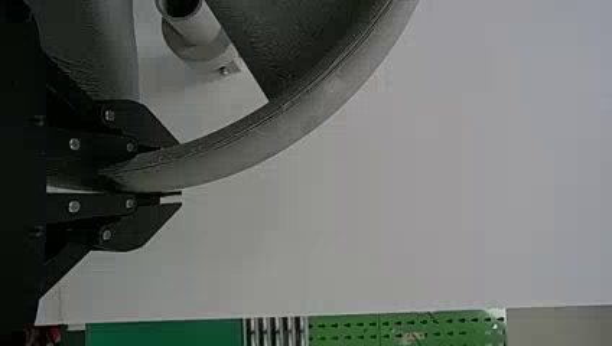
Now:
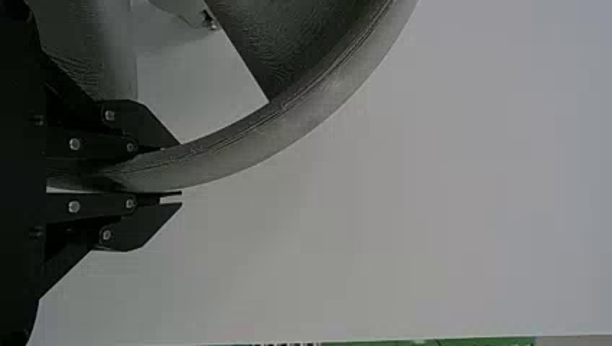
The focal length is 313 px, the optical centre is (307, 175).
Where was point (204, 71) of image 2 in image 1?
[214, 106]
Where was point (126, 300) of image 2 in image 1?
[149, 283]
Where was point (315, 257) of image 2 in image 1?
[297, 249]
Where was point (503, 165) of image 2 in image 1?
[439, 180]
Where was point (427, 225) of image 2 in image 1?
[383, 225]
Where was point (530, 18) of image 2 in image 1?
[458, 72]
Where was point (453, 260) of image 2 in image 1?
[402, 252]
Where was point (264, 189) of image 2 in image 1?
[259, 197]
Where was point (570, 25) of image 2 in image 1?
[486, 78]
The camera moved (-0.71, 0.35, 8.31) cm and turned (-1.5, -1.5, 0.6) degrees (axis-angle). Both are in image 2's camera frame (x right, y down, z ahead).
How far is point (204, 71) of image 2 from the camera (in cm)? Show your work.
Same point in image 1: (214, 106)
Lens distortion: small
Corrected for the turn = (214, 106) rotated by (1.5, 1.5, -0.6) degrees = (222, 99)
Shift in y = 99 - 71 = 28 px
Pixels from centre = 99 - 175 = -76 px
Depth = (focal length × move down - pixels from centre × move ahead) / shift = (313 × 0.35 - (-76) × 8.31) / 28 = (109.55 - (-631.56)) / 28 = 741.11 / 28 = 26.5 cm
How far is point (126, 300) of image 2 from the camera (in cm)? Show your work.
Same point in image 1: (149, 283)
Lens distortion: small
Corrected for the turn = (149, 283) rotated by (1.5, 1.5, -0.6) degrees = (162, 274)
Shift in x = 162 - 126 = 36 px
Pixels from centre = 162 - 307 = -145 px
Depth = (focal length × move right - pixels from centre × move ahead) / shift = (313 × (-0.71) - (-145) × 8.31) / 36 = (-222.23 - (-1204.95)) / 36 = 982.72 / 36 = 27.3 cm
